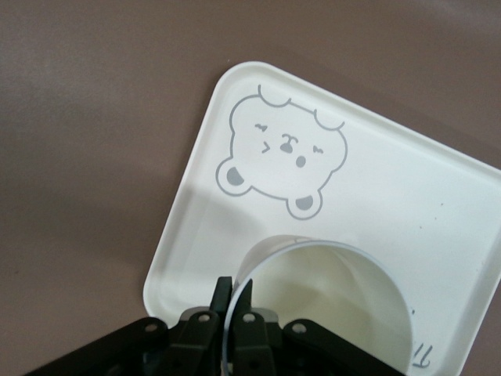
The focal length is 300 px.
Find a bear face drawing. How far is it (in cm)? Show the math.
Location: (283, 153)
Opposite edges: (232, 134), (329, 177)
Size in pixels = √((329 - 232)² + (177 - 134)²) = 106 px
Actual size ≈ 8.9 cm
Depth = focal length × actual size / size in pixels = 300 × 8.9 / 106 = 25.2 cm
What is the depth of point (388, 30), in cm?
25.3
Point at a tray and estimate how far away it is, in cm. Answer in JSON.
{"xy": [423, 189], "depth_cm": 27.1}
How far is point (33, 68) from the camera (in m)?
0.216
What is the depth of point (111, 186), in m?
0.233
